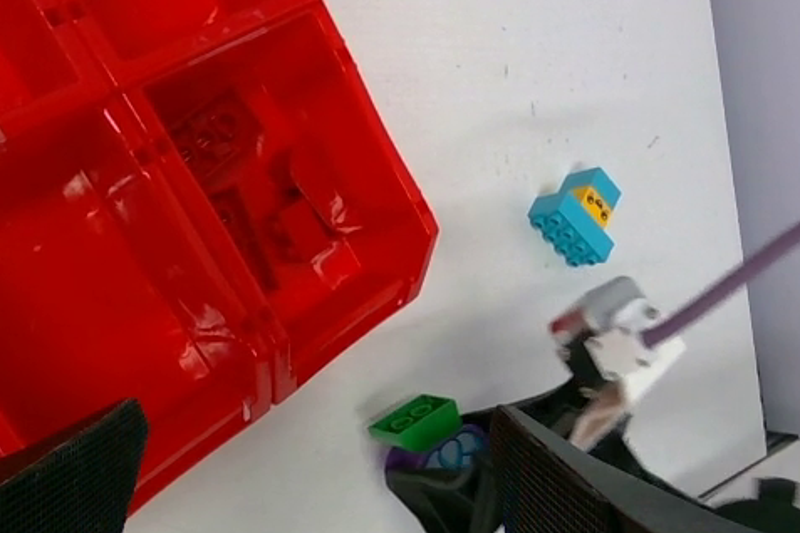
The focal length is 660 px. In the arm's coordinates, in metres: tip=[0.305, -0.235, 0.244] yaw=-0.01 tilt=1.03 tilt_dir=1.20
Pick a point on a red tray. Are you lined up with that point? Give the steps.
Red tray: pixel (104, 178)
Where the gripper would land if lowered straight down: (109, 385)
Gap right in the image ≈ -0.011 m
Gap up in the image ≈ 0.103 m
Image right, in the arm's axes = (cos(yaw), sin(yaw)) = (cos(-0.01), sin(-0.01)) = (1.000, -0.010)
Image up, in the arm's axes = (-sin(yaw), cos(yaw)) = (0.010, 1.000)
Move = gap right · image right + gap up · image up = -0.011 · (1.000, -0.010) + 0.103 · (0.010, 1.000) = (-0.010, 0.103) m
Goal = tip + move = (0.305, -0.235) + (-0.010, 0.103) = (0.295, -0.132) m
Length of the move = √((-0.010)² + 0.103²) = 0.103 m
Lined up (within 0.02 m)? 0.103 ≥ 0.02, so no
